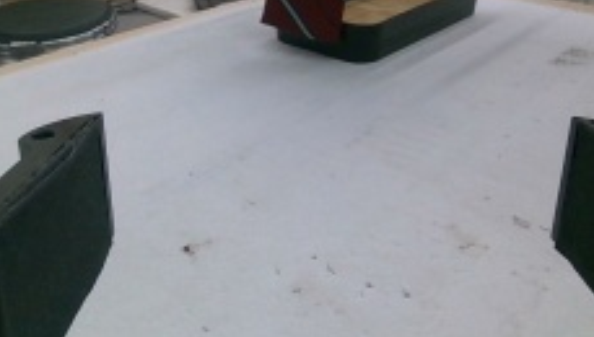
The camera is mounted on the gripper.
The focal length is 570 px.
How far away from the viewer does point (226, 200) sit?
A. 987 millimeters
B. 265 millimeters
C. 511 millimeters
B
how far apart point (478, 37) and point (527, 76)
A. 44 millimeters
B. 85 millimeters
B
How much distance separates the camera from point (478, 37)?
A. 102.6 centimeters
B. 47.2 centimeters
B
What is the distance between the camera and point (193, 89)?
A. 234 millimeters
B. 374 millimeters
B
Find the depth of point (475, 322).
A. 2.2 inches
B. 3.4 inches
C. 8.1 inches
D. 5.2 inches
C
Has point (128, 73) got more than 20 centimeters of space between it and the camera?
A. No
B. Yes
B
